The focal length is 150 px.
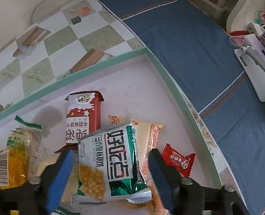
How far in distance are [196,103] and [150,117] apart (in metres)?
0.070

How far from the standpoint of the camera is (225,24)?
0.900ft

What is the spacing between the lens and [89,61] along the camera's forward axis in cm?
23.2

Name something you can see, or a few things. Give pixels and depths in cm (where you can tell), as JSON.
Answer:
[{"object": "red-and-white biscuit packet", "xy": [82, 119], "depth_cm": 17.1}, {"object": "stand", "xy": [254, 76]}, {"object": "green-and-white corn-cracker packet", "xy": [114, 164], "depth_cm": 11.4}, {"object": "small red wrapped candy", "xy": [179, 159], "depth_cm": 16.1}]

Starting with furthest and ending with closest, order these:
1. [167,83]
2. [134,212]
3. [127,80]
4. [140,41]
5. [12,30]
[12,30] > [140,41] > [127,80] > [167,83] > [134,212]

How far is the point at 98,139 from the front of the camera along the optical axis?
0.128 m

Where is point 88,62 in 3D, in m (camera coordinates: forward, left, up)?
(0.231, 0.069, 0.073)

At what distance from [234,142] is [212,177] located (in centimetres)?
6.6

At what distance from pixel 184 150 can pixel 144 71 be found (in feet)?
0.401

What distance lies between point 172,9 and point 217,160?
1.003 ft

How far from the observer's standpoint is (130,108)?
201mm

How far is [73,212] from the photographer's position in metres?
0.150

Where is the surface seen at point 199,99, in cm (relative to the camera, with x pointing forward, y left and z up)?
(20.6, -9.6, 1.2)

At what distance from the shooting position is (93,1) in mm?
295

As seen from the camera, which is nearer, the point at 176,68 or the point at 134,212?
the point at 134,212

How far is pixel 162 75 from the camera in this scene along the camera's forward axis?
7.84 inches

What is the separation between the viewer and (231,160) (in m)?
0.172
